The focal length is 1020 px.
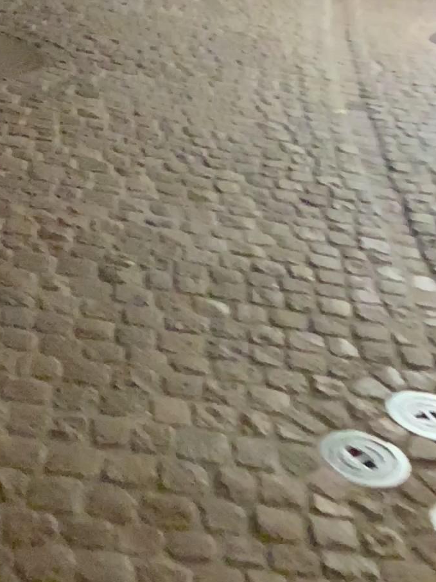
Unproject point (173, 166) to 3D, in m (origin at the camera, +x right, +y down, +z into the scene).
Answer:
(-0.16, -0.43, 3.59)

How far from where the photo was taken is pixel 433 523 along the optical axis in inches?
81.3

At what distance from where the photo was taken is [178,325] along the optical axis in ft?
8.50

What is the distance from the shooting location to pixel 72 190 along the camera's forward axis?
323 centimetres

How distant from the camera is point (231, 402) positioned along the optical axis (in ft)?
7.62

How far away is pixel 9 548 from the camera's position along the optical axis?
5.81ft

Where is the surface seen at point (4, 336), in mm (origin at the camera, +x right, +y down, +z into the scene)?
(-499, 104, 2385)

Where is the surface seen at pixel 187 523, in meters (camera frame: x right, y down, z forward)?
(-0.06, 0.44, 1.92)

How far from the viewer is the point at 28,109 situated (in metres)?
3.82

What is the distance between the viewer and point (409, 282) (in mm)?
3089

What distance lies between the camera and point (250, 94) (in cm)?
455

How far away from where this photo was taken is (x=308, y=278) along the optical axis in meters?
3.00
